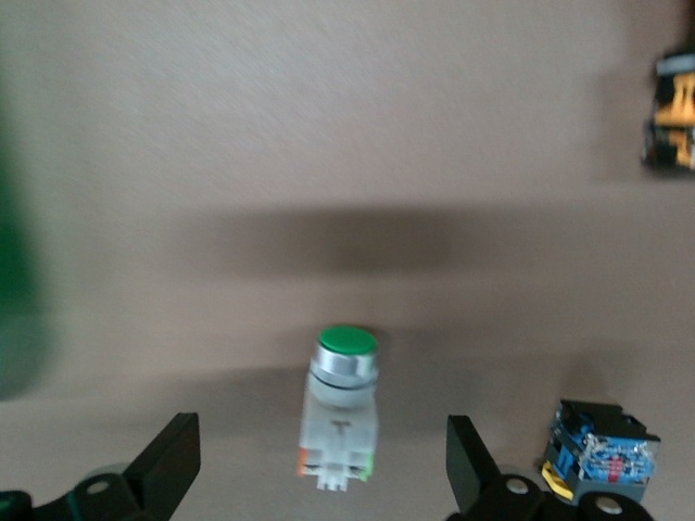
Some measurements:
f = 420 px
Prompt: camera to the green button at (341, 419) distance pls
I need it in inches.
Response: 6.8

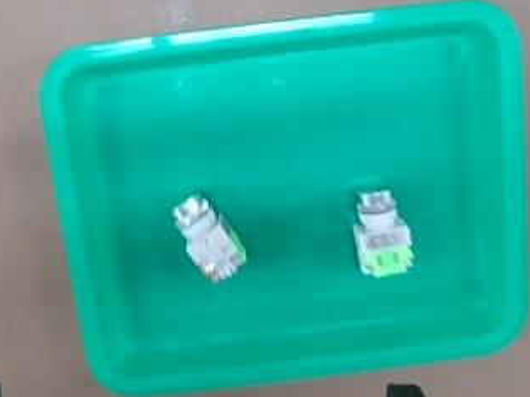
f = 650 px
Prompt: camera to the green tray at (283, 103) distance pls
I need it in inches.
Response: 18.6

